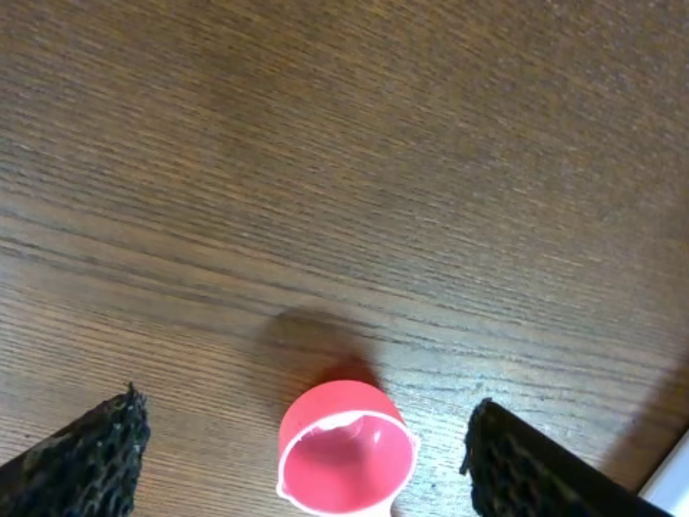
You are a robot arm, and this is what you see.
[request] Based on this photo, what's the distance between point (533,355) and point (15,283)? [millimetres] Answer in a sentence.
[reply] Going straight from point (533,355) to point (15,283) covers 180 mm.
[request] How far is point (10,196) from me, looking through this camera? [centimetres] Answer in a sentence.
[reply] Point (10,196) appears at a camera distance of 12.9 cm.
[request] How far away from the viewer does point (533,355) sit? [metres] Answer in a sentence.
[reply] Point (533,355) is at a depth of 0.179 m.
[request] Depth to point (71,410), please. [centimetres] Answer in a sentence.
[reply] The z-distance from the camera to point (71,410) is 15.4 cm.
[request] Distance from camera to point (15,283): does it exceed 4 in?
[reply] yes
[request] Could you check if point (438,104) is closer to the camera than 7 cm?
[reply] no
